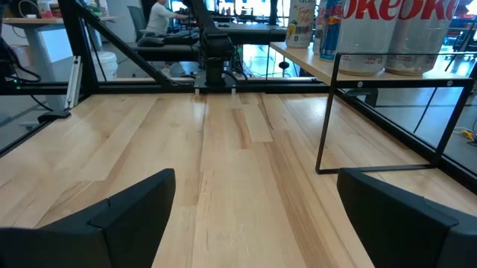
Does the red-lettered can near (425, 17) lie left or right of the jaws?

Pretty sure it's right.

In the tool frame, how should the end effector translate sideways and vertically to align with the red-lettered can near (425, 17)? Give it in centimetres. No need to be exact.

It's 23 centimetres to the right and 9 centimetres up.

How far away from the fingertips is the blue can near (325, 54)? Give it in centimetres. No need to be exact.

It measures 40 centimetres.

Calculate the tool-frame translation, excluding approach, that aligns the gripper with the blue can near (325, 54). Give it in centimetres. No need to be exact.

Aligning the claw with the blue can near (325, 54) in the tool frame takes 15 centimetres to the right and 4 centimetres up.

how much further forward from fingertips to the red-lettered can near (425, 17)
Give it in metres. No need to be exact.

0.25 metres in the pointing direction.

